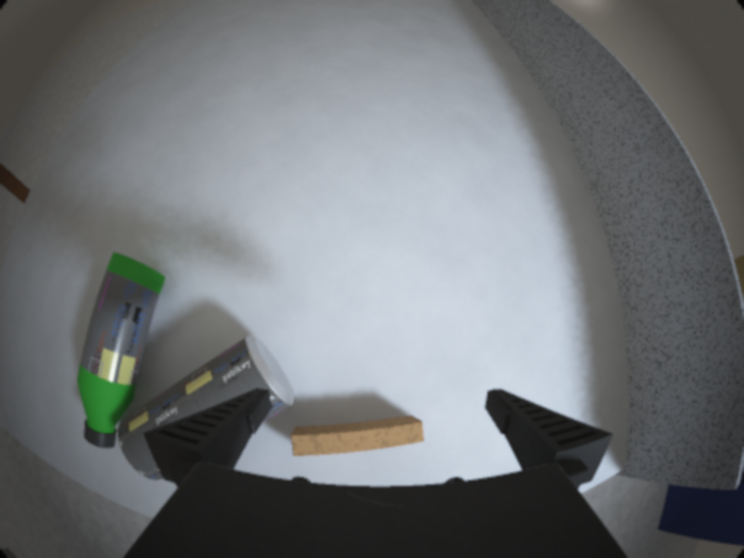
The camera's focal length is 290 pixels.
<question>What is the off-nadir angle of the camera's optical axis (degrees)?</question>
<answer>20</answer>
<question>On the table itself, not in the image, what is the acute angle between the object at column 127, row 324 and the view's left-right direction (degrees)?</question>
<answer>78</answer>
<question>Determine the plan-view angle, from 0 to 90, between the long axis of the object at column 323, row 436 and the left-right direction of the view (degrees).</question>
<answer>6</answer>
